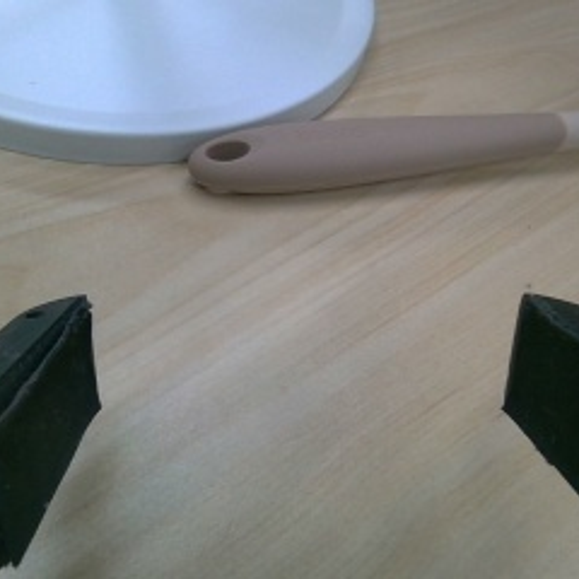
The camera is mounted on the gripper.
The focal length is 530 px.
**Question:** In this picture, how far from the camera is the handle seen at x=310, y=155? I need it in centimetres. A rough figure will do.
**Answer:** about 16 cm

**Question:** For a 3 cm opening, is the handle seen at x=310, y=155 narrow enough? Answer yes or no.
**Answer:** yes

